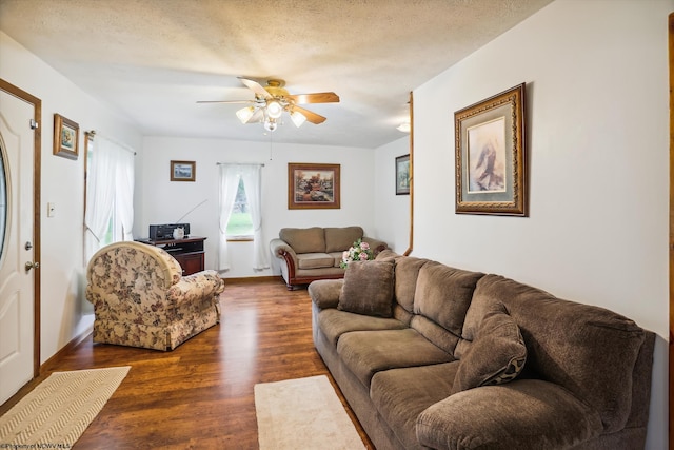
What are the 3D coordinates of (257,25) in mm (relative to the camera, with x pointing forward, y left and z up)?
(2156, 505, 1264)

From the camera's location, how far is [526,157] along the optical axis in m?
2.07

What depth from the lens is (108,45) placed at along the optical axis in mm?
2436

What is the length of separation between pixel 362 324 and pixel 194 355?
164 cm

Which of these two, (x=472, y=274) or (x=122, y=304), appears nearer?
(x=472, y=274)

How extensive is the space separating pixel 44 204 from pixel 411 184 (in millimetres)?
3187

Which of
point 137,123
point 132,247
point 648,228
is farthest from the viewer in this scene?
point 137,123

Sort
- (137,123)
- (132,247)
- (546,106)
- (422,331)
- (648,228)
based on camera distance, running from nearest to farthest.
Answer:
(648,228)
(546,106)
(422,331)
(132,247)
(137,123)

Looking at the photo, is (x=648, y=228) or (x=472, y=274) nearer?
(x=648, y=228)

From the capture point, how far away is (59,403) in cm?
229

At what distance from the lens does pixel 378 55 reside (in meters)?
2.58

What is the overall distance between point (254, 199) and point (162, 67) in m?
3.37

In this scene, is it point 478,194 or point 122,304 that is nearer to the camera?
point 478,194

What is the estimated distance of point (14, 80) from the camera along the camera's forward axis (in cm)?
240

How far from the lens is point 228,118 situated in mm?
4406

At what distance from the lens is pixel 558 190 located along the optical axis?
6.16ft

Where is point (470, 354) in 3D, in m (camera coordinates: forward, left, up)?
(1.55, -0.61, -0.59)

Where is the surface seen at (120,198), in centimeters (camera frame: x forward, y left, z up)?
(430, 274, 33)

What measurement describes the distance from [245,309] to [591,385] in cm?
386

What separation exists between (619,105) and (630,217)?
514 millimetres

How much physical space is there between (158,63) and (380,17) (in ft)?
5.98

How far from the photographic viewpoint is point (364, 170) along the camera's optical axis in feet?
22.2

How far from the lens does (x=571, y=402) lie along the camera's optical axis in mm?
1337
